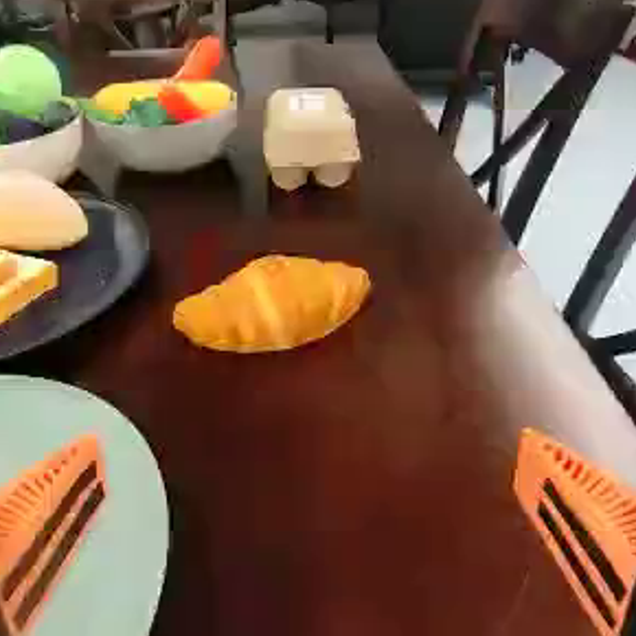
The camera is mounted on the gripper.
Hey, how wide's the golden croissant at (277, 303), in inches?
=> 2.4 in
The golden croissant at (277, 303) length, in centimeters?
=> 13.3 cm
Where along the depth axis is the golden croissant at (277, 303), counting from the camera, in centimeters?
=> 34.1 cm
